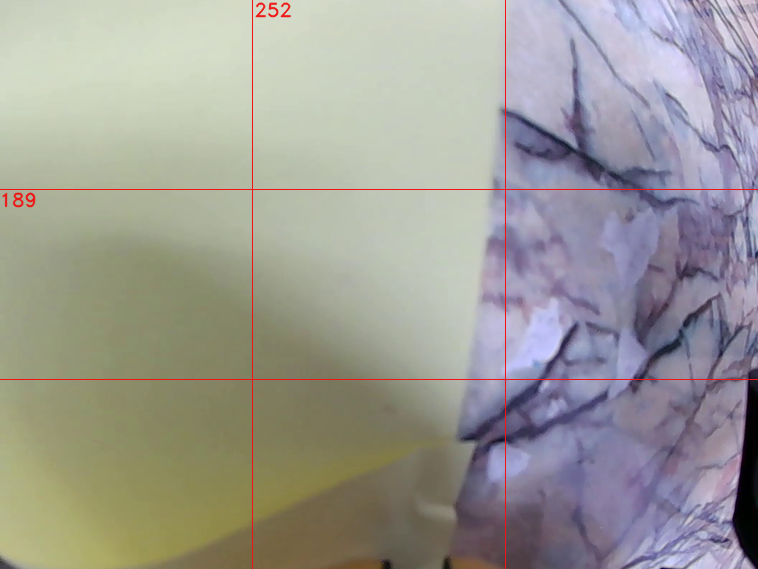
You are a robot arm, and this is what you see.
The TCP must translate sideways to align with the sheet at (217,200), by 0.9 inches to the left.
